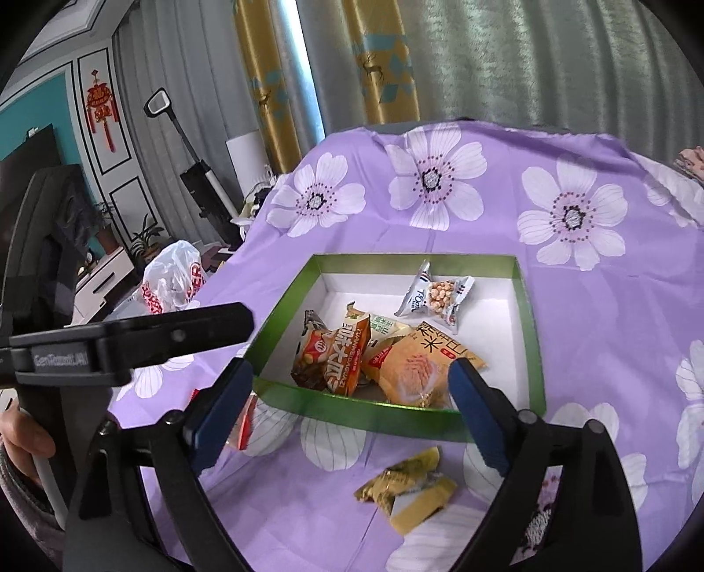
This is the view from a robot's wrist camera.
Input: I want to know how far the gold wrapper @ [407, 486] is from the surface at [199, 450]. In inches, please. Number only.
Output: 5.8
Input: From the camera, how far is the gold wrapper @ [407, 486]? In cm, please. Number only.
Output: 14.5
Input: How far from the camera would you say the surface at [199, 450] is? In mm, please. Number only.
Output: 61
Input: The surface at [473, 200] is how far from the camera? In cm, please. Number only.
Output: 47.6
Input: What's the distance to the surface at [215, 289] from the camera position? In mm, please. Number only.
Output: 473
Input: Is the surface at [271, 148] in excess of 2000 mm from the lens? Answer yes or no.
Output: No
